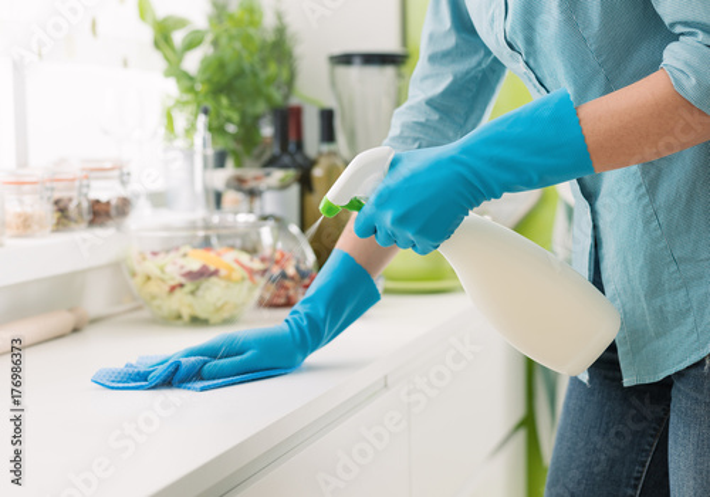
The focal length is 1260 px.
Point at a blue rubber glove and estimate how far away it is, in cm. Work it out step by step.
Location: (263, 344)
Edge pixels: (107, 386), (377, 290)
Size in the image = √((377 − 107)² + (386 − 290)²) = 287 px
True size ≈ 30.6 cm
Depth = focal length × true size / size in the image = 1260 × 30.6 / 287 = 134.3 cm
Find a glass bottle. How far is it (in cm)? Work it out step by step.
Location: (321, 186)
Edge pixels: (321, 266), (328, 108)
Size in the image = √((328 − 321)² + (266 − 108)²) = 158 px
True size ≈ 24.5 cm
Depth = focal length × true size / size in the image = 1260 × 24.5 / 158 = 195.4 cm
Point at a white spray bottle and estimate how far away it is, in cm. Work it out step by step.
Location: (506, 280)
Edge pixels: (347, 169), (605, 348)
Size in the image = √((605 − 347)² + (348 − 169)²) = 314 px
True size ≈ 30.9 cm
Depth = focal length × true size / size in the image = 1260 × 30.9 / 314 = 124.0 cm
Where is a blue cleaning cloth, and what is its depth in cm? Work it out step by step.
Location: (171, 375)
Edge pixels: (91, 378), (294, 368)
Size in the image = √((294 − 91)² + (378 − 368)²) = 203 px
True size ≈ 21.1 cm
Depth = focal length × true size / size in the image = 1260 × 21.1 / 203 = 131.0 cm
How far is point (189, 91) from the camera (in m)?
1.958
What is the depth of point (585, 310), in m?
1.229
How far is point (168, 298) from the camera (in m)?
1.604
